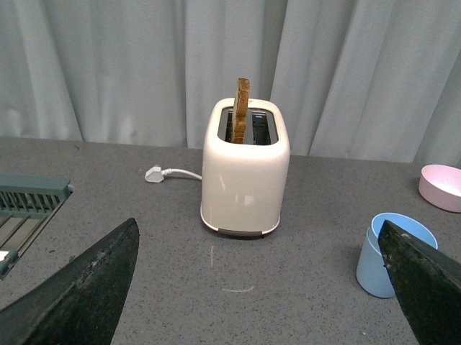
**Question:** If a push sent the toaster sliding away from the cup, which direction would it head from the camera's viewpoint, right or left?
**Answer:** left

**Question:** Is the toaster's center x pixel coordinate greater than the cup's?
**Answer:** no

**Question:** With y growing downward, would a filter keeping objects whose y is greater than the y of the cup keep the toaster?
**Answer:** no

